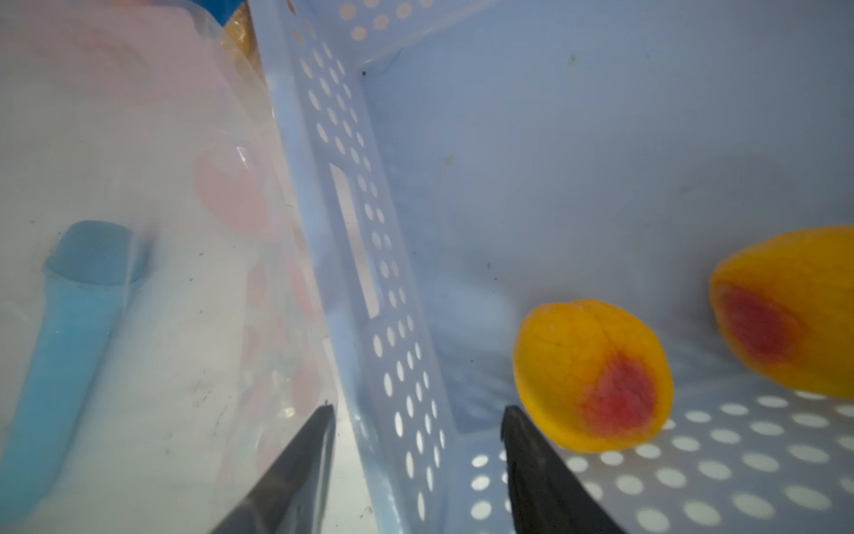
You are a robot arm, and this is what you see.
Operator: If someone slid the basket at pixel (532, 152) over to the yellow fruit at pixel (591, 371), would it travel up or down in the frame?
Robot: down
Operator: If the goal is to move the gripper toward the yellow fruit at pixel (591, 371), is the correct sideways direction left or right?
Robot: right
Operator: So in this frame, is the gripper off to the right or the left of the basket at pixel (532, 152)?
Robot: left
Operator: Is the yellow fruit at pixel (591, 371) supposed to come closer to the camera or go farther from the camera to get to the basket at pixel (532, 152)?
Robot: farther
